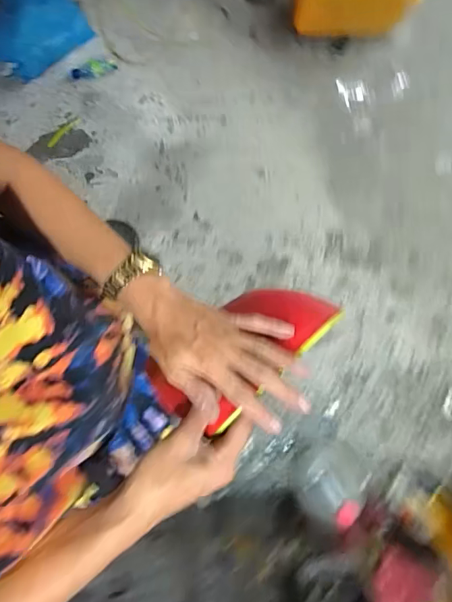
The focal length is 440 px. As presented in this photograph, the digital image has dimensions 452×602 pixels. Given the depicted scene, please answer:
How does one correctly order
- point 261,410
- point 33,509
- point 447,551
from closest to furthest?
1. point 33,509
2. point 261,410
3. point 447,551

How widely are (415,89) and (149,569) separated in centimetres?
181.8

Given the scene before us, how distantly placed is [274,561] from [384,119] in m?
1.529

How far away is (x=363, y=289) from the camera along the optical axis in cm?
144.8

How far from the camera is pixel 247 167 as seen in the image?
4.813ft

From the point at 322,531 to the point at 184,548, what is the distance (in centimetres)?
38.0

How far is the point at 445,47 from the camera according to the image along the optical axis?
1550 millimetres

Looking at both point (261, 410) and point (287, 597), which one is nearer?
point (261, 410)

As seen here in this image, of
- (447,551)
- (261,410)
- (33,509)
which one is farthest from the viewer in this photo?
(447,551)

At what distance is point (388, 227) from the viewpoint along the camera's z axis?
143.7 cm

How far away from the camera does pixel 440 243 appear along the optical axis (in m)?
1.392

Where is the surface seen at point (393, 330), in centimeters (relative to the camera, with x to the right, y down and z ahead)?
(51.0, 6.2, 142.9)

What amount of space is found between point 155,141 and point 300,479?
1113mm

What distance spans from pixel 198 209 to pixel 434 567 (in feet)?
3.952

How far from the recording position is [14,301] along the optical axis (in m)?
0.331

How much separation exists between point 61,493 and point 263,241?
1.121 metres

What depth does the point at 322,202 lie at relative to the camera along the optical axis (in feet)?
4.798

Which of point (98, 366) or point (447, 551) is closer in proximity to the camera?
point (98, 366)

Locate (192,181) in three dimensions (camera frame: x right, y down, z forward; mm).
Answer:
(-115, -425, 1461)

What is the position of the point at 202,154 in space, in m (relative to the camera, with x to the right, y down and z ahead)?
(-0.081, -0.523, 1.460)

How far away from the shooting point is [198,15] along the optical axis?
141.7 centimetres

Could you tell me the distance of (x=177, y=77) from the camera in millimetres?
1436

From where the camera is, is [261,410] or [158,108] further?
[158,108]
